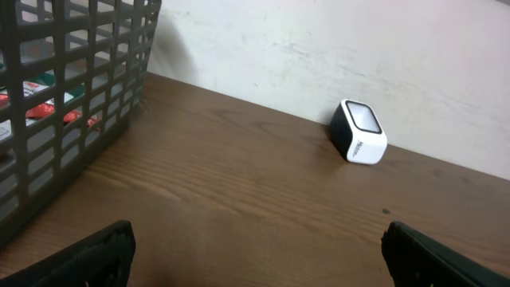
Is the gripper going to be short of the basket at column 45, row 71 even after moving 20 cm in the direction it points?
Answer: no
